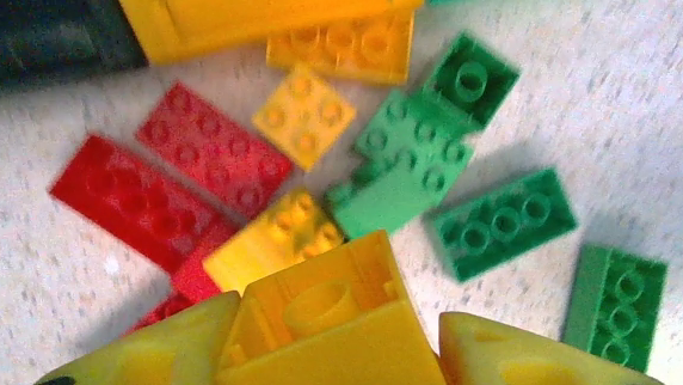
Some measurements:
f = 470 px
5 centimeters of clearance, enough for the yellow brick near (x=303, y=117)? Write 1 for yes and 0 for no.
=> 1
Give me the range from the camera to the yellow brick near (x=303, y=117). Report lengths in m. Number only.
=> 0.188
